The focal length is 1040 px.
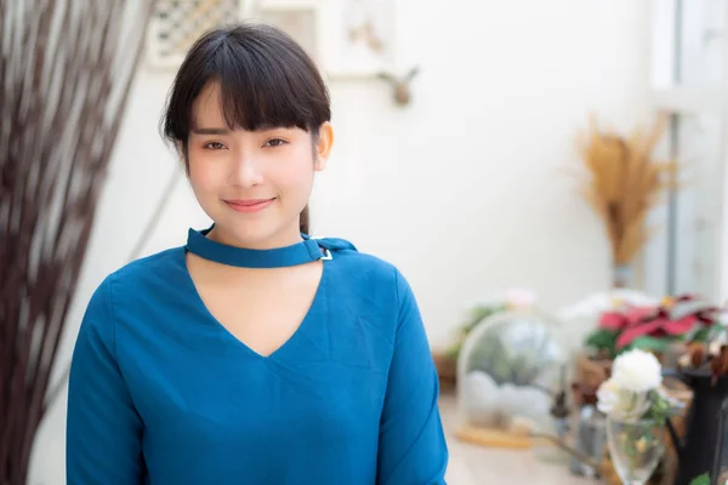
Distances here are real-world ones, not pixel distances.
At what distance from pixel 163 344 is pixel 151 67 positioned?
2.13m

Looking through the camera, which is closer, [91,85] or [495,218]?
[91,85]

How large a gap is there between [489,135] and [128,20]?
43.5 inches

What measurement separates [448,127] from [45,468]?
5.16 feet

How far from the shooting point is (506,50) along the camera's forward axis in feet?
9.89

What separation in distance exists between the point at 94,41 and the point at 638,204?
1510mm

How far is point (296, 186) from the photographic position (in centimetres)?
104

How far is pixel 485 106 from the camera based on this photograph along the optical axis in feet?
9.96

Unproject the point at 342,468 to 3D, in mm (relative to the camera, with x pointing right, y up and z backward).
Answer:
(-21, -226, -1035)

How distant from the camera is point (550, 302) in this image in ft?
10.2

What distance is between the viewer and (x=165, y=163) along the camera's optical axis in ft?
10.1

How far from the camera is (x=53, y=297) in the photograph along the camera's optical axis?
2584 millimetres

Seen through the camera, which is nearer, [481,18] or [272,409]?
[272,409]

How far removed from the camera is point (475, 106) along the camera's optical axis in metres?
3.04

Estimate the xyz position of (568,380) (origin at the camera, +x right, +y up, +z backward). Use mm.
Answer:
(496, -334, -2514)

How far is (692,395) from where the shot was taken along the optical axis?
5.68 ft

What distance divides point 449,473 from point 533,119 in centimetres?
121

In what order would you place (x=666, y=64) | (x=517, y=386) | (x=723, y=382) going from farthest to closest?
(x=666, y=64)
(x=517, y=386)
(x=723, y=382)

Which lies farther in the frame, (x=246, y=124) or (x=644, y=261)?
(x=644, y=261)

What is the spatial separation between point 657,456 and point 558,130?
1415 mm

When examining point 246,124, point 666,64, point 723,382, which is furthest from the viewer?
point 666,64

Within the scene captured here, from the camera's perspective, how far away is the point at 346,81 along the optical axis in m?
3.03

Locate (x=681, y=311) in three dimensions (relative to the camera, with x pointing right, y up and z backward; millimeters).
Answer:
(741, -160, -2418)
